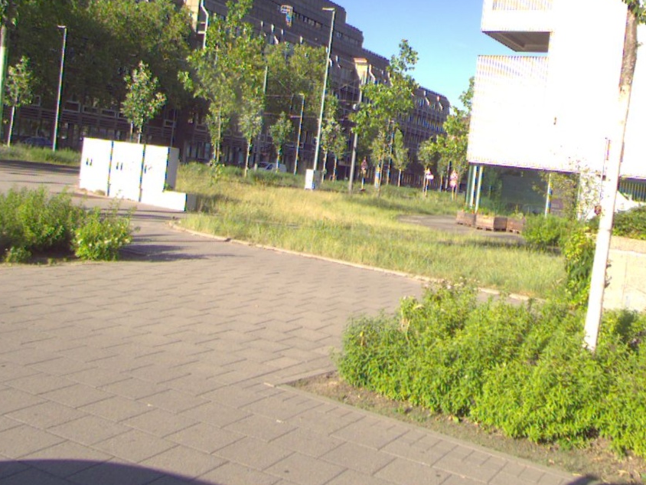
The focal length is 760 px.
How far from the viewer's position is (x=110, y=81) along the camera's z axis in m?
70.7

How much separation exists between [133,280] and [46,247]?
1483 millimetres

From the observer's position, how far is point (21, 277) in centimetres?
763

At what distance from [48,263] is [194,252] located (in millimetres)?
2310

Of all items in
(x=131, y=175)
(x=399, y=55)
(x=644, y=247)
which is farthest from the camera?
(x=399, y=55)

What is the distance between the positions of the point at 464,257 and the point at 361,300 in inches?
217

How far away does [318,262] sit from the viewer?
1079 centimetres

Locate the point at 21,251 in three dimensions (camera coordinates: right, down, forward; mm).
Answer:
(-3128, 76, 8302)

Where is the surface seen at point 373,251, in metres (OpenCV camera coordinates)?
(0.78, 0.13, 11.45)

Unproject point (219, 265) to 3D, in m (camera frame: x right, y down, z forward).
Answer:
(-1.25, 0.26, 9.54)

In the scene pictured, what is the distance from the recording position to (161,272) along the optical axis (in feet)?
28.5

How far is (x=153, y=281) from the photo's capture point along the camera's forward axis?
806 cm

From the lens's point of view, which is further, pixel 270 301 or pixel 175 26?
pixel 175 26

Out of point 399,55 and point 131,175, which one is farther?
point 399,55

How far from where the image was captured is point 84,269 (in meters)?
8.45

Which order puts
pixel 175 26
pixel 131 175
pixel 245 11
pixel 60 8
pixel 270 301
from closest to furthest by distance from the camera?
pixel 270 301 < pixel 60 8 < pixel 131 175 < pixel 245 11 < pixel 175 26

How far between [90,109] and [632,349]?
71.6 meters

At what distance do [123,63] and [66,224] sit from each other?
69.6 m

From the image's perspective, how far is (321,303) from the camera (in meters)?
7.69

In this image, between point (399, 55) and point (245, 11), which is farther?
point (399, 55)

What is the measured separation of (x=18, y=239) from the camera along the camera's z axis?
864 cm

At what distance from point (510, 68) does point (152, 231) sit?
25.5 metres

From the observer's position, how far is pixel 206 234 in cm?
1243
